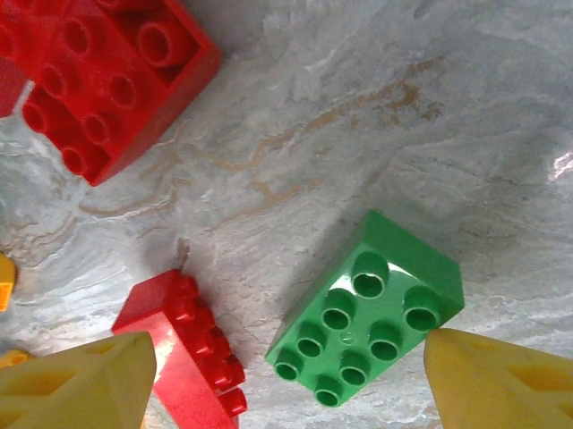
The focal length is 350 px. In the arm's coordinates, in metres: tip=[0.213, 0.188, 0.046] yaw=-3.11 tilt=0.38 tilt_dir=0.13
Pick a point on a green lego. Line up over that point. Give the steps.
Green lego: at (367, 322)
Where the gripper would land: (309, 309)
Offset right in the picture ≈ 0.017 m
Offset up in the picture ≈ 0.001 m
Picture right, in the arm's axes = (cos(yaw), sin(yaw)) = (cos(-3.11), sin(-3.11)) = (-1.000, -0.032)
Picture up, in the arm's axes = (-sin(yaw), cos(yaw)) = (0.032, -1.000)
Move = offset right * picture right + offset up * picture up = 0.017 * (-1.000, -0.032) + 0.001 * (0.032, -1.000) = (-0.017, -0.002) m
New position = tip + move = (0.213, 0.188) + (-0.017, -0.002) = (0.196, 0.186) m
Distance to move = sqrt((-0.017)^2 + (-0.002)^2) = 0.017 m
Lined up before the move (within 0.02 m)? 0.017 < 0.02, so yes
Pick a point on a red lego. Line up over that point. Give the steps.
Red lego: at (192, 357)
Where the gripper would land: (309, 309)
Offset right in the picture ≈ -0.041 m
Offset up in the picture ≈ -0.028 m
Picture right, in the arm's axes = (cos(yaw), sin(yaw)) = (cos(-3.11), sin(-3.11)) = (-1.000, -0.032)
Picture up, in the arm's axes = (-sin(yaw), cos(yaw)) = (0.032, -1.000)
Move = offset right * picture right + offset up * picture up = -0.041 * (-1.000, -0.032) + (-0.028) * (0.032, -1.000) = (0.040, 0.029) m
New position = tip + move = (0.213, 0.188) + (0.040, 0.029) = (0.253, 0.217) m
Distance to move = sqrt(0.040^2 + 0.029^2) = 0.049 m
Lined up before the move (within 0.02 m)? 0.049 >= 0.02, so no
